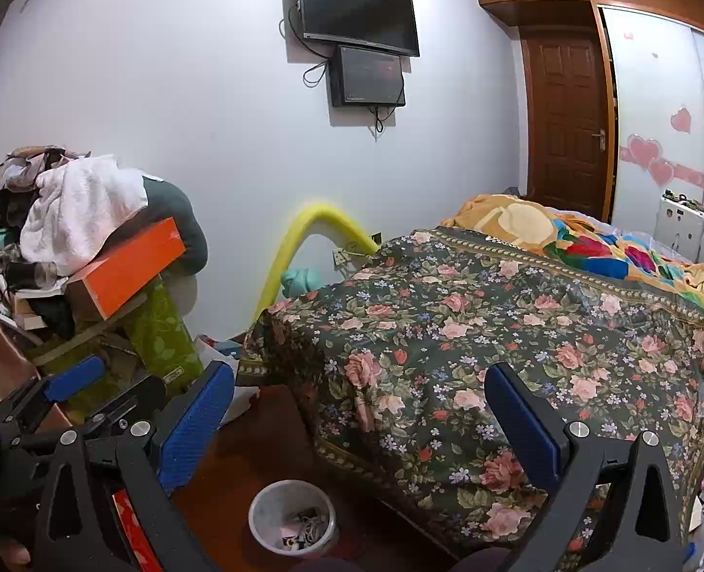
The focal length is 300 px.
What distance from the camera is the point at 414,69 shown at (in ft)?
4.419

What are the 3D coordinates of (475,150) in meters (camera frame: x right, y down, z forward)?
(0.912, -1.004, 1.922)

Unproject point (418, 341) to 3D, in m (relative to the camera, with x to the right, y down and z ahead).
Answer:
(0.120, 0.099, 0.522)

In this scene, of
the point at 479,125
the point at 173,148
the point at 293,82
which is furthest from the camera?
the point at 479,125

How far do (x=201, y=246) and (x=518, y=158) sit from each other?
2888mm

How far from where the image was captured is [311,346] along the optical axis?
52.0cm

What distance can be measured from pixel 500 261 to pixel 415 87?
4.177 feet

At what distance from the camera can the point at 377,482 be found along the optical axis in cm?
43.3

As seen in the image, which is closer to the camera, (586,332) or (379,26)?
(586,332)

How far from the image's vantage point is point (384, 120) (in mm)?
1355

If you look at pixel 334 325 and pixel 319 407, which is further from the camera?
pixel 334 325

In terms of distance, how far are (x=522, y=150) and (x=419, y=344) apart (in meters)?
2.873

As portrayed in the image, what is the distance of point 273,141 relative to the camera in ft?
3.504

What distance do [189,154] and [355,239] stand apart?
2.799 feet

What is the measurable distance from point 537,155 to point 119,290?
10.605 ft

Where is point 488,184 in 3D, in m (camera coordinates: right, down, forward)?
(1.126, -0.837, 2.182)

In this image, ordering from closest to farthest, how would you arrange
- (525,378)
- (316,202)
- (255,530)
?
(525,378), (255,530), (316,202)

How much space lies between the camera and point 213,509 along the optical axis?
0.617 metres

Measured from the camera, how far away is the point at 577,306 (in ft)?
1.679

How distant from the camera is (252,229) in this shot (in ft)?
3.762

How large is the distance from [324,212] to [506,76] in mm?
2308

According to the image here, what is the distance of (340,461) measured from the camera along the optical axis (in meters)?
0.451

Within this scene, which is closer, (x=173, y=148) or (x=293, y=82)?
(x=173, y=148)
